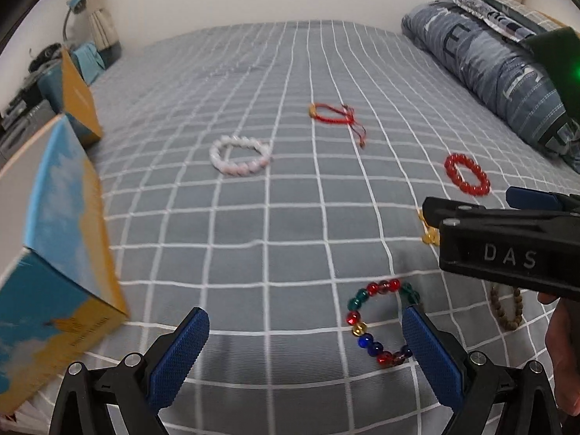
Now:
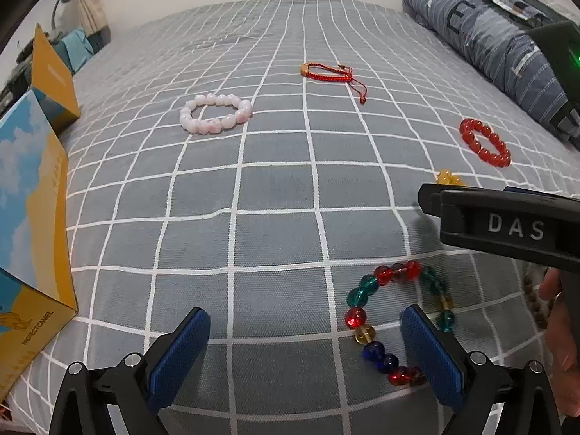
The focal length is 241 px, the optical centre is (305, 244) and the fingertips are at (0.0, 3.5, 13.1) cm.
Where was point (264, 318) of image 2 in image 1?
[290, 318]
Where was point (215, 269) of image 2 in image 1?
[254, 284]
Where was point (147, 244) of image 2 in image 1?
[195, 264]
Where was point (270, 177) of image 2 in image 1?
[290, 215]
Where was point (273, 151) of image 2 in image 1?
[292, 193]
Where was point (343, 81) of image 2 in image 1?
[345, 123]
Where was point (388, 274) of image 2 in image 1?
[376, 288]
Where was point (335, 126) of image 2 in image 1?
[339, 170]
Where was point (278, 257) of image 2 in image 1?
[299, 276]
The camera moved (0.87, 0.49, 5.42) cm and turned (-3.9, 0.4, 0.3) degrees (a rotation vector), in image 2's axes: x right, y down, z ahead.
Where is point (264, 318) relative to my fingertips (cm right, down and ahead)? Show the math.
In image 1: (290, 318)
Lens distortion: too large to triangulate
Estimated depth ≈ 10.9 cm
Right of the camera ≈ -1.9 cm
Down from the camera ≈ 3.5 cm
Offset = (right, down, depth) − fingertips = (-1.9, 3.5, 10.9) − (0.0, 3.5, 13.1) = (-1.9, 0.0, -2.2) cm
Between the fingers? yes
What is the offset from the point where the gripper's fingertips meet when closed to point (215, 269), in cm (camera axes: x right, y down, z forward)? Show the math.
In image 1: (254, 284)
Lens distortion: small
Corrected for the turn = (254, 284) rotated by (3.9, -0.4, -0.3) degrees = (253, 268)
Disparity in x = 253 − 215 = 38 px
Pixels from centre = 253 − 305 = -52 px
Depth = (focal length × move right − pixels from centre × move ahead) / disparity = (241 × 0.87 − (-52) × 5.42) / 38 = (209.67 − (-281.84)) / 38 = 491.51 / 38 = 12.9 cm
Right of the camera ≈ -5.0 cm
Down from the camera ≈ 1.4 cm
Offset = (right, down, depth) − fingertips = (-5.0, 1.4, 12.9) − (0.0, 3.5, 13.1) = (-5.0, -2.1, -0.2) cm
Between the fingers? no
